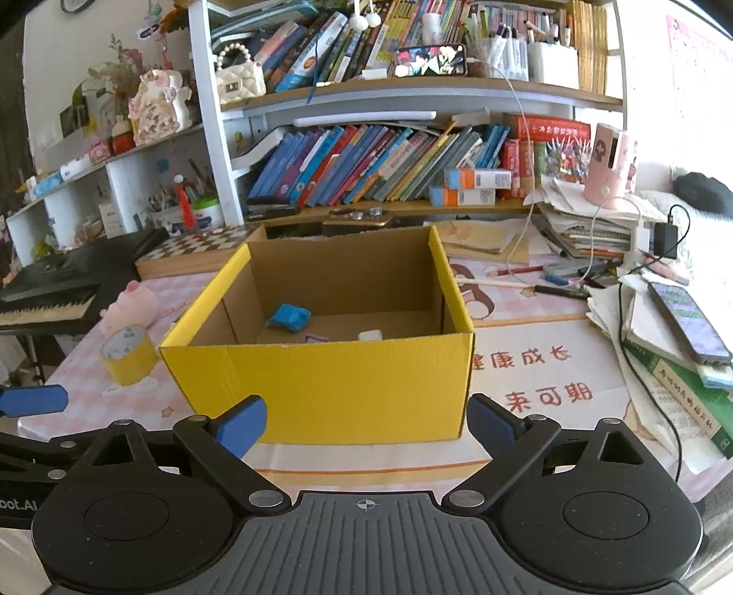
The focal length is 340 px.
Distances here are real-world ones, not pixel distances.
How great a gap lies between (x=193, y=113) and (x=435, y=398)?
0.808m

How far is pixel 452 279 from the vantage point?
0.276 meters

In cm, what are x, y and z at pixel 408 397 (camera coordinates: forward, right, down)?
(24.8, 3.0, 6.0)

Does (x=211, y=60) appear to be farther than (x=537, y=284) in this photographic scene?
Yes

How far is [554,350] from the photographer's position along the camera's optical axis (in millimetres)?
358

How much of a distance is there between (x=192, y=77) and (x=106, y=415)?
2.493 ft

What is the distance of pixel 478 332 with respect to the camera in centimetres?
40.3

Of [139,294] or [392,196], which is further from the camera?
[392,196]

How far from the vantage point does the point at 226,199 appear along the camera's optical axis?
2.310ft

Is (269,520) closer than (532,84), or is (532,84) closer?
(269,520)

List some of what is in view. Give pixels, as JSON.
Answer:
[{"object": "phone", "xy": [686, 321]}]

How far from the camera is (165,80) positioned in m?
0.526

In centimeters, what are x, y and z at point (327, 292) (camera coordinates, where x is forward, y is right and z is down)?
(44.2, -5.3, -3.2)

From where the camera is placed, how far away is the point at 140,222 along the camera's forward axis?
869 millimetres

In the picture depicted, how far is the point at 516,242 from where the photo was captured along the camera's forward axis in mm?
600

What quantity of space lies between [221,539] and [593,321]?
0.449m

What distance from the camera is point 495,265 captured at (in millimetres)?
541

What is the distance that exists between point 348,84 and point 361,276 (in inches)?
17.64
